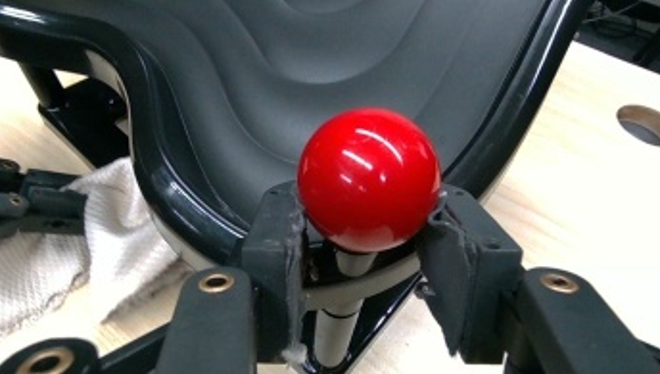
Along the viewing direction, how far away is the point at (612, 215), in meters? 0.276
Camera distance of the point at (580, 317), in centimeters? 6.1
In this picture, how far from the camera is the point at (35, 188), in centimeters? 19.9
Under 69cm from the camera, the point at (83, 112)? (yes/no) Yes
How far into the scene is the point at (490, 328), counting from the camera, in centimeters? 7.7
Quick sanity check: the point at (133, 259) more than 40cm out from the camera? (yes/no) No
